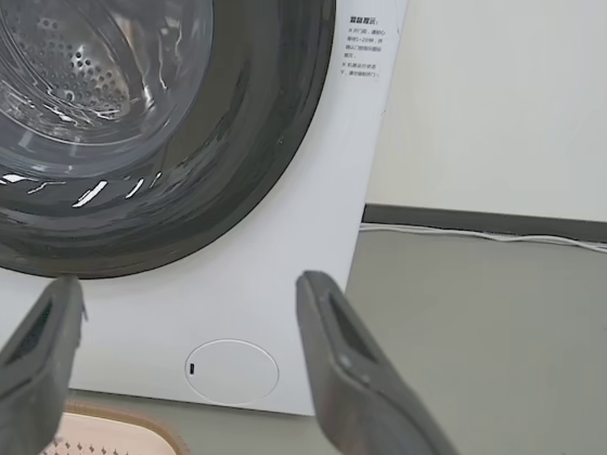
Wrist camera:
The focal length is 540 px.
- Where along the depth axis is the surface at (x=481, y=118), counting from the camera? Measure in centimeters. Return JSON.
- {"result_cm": 114.8}
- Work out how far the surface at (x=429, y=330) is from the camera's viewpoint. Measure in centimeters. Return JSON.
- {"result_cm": 91.2}
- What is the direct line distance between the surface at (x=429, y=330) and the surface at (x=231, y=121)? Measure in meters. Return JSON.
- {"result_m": 0.559}
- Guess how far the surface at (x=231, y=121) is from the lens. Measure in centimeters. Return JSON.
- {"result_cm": 49.2}
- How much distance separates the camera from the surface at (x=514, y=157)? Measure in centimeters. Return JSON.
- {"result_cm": 119.9}
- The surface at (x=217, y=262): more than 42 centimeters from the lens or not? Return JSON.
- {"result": true}
